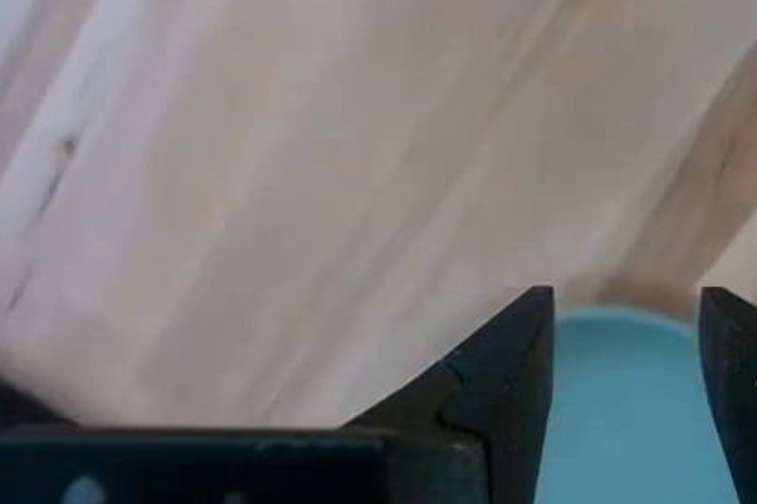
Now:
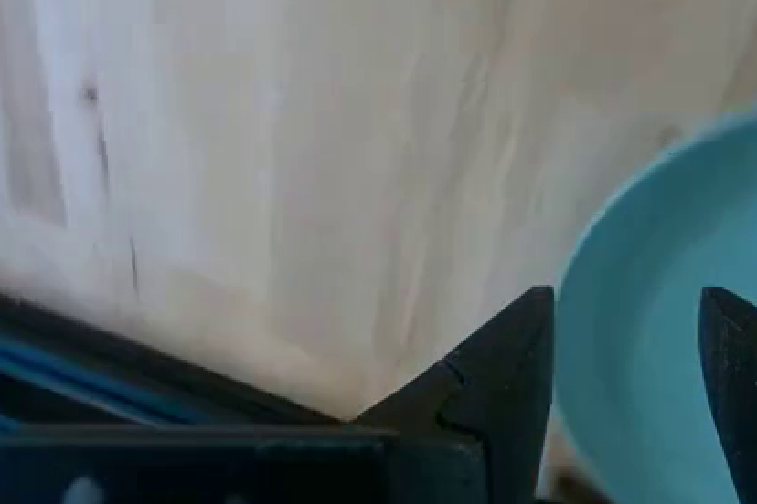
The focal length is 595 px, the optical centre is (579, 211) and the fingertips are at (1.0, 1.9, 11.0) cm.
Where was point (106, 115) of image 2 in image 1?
[74, 165]
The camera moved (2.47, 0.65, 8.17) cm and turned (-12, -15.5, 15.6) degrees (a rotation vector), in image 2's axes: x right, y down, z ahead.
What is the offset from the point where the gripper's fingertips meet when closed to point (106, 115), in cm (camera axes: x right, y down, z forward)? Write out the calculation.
Same point in image 1: (74, 165)
Lens distortion: small
With the camera's turn undone = (74, 165) rotated by (12, 15.5, -15.6) degrees = (288, 154)
Shift in x = 288 − 106 = 182 px
Pixels from centre = 288 − 579 = -291 px
Depth = (focal length × move right − pixels from centre × move ahead) ÷ shift = (595 × 2.47 − (-291) × 8.17) ÷ 182 = (1469.65 − (-2377.47)) ÷ 182 = 3847.12 ÷ 182 = 21.1 cm
Right of the camera ≈ -17.0 cm
Down from the camera ≈ -3.5 cm
From the fingertips = (right, down, depth) − fingertips = (-17.0, -3.5, 21.1) − (1.0, 1.9, 11.0) = (-18.0, -5.4, 10.1) cm
Between the fingers? no
